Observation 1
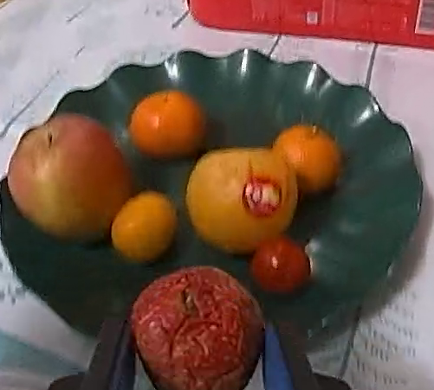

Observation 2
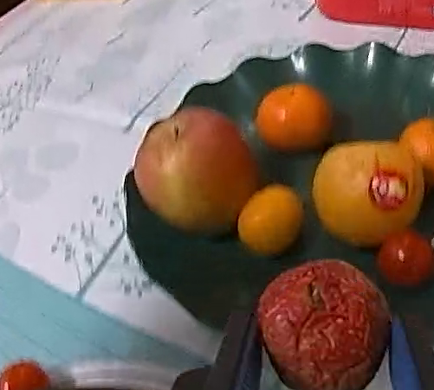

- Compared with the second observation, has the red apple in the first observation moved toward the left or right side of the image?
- left
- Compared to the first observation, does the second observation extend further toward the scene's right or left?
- left
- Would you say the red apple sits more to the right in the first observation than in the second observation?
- no
